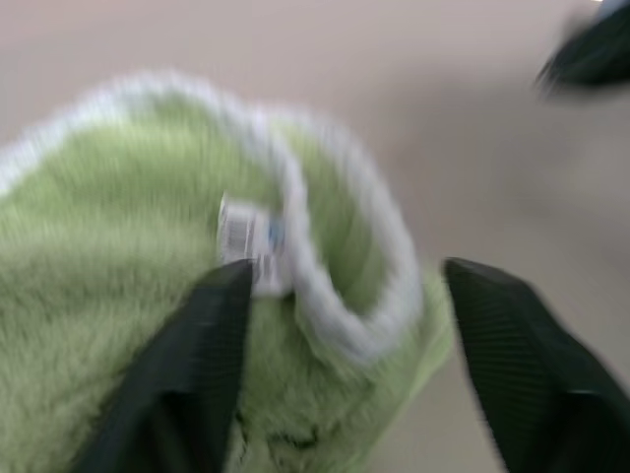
> If I drew a straight line from point column 268, row 443 to point column 120, row 313, how long would it be? I need it in inches. Answer in a sentence.
Point column 120, row 313 lies at a distance from point column 268, row 443 of about 1.8 inches.
> Point column 105, row 298 is how far from the camera? I need it in inches. Answer in a sentence.
The camera is separated from point column 105, row 298 by 3.5 inches.
> Give a pixel on a small white tag, and its distance along the optical axis in inches.
column 244, row 236, 4.1 inches
